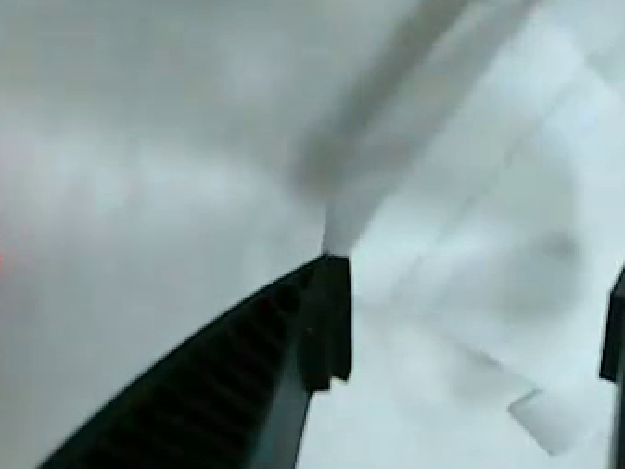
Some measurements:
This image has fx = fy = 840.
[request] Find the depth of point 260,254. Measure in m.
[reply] 0.146 m
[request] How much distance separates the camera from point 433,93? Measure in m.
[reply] 0.127 m
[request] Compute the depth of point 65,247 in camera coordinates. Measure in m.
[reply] 0.147 m
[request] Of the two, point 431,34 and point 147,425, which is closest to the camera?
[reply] Point 147,425
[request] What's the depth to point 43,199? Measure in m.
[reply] 0.142 m
